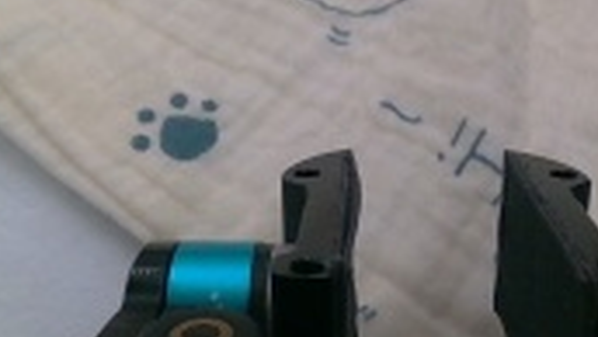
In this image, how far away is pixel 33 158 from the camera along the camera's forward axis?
0.135 meters

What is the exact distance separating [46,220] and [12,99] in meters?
0.026

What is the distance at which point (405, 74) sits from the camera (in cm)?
14.1

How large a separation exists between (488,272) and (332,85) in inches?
1.78

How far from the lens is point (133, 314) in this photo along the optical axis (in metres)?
0.079

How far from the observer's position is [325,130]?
0.136 meters

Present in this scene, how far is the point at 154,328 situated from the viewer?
71 millimetres

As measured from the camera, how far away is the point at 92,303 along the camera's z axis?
0.122m

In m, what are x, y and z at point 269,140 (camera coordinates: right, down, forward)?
(-0.005, -0.005, 0.135)

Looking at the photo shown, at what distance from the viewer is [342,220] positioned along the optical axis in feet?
0.273

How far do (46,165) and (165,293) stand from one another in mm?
62

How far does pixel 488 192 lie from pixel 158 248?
65mm

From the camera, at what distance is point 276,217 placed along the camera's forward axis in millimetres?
114

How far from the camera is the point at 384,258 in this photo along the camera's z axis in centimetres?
12.3

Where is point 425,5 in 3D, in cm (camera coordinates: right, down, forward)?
(2.6, -3.2, 14.9)

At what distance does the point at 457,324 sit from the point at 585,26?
6.8cm

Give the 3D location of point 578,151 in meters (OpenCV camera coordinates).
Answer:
(0.050, -0.003, 0.132)
